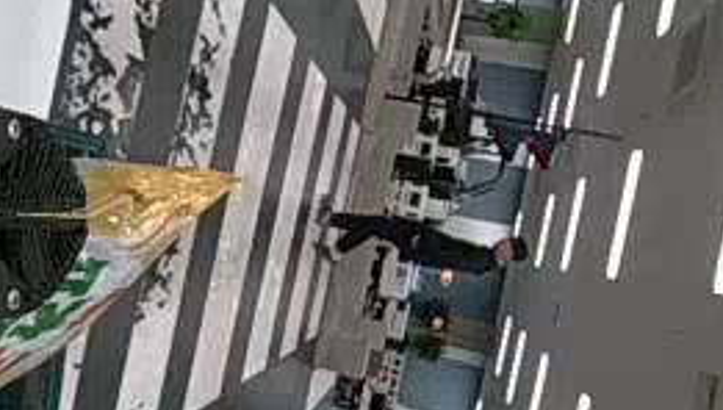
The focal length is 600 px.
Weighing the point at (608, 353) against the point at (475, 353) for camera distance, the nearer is the point at (608, 353).
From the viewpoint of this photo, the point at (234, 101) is 2.9 m away.
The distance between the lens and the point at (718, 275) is 3.9 m.
